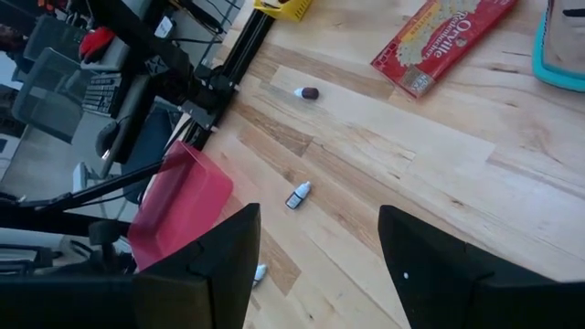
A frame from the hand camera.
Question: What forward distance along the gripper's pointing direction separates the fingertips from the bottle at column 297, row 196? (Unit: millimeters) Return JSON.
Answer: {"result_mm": 307}

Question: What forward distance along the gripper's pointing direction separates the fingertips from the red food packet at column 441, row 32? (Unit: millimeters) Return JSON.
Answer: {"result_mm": 318}

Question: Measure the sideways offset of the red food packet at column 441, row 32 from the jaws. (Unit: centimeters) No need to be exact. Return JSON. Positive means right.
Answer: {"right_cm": 18}

